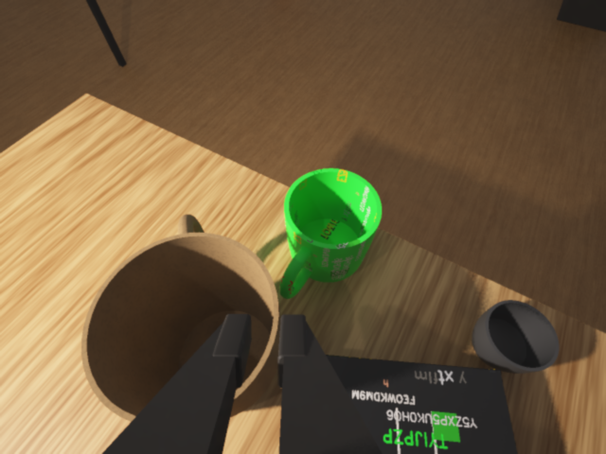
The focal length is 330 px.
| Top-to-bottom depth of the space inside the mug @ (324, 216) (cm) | 7.0 centimetres |
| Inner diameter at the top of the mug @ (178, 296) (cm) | 9.4 centimetres |
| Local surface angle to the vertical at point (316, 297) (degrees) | 90 deg |
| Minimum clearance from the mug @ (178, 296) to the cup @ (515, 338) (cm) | 15.2 centimetres |
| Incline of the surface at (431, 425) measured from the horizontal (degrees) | 0 deg |
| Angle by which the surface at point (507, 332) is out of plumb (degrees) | 90 deg |
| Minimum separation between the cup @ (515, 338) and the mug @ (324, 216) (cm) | 10.2 centimetres |
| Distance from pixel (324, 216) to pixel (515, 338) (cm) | 19.6 centimetres |
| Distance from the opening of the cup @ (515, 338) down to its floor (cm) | 3.1 centimetres |
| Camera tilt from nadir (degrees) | 31 deg |
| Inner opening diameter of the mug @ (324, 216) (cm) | 7.0 centimetres |
